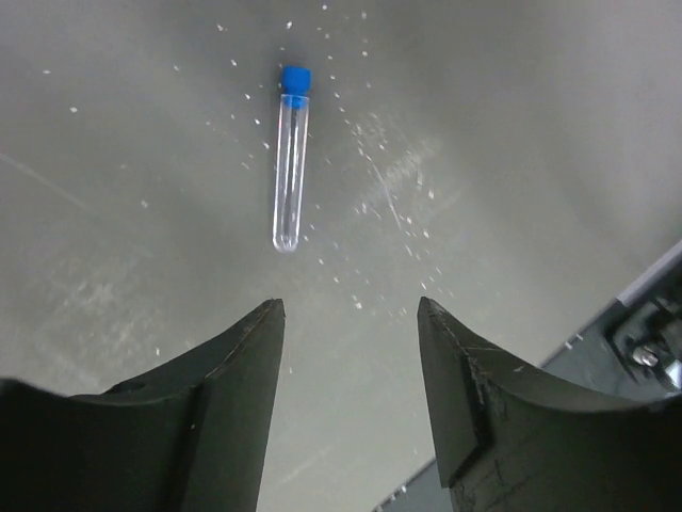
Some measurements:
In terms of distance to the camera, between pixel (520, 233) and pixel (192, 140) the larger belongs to pixel (520, 233).
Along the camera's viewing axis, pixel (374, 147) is 0.218 m out.
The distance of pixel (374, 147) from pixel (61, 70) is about 0.143 m.
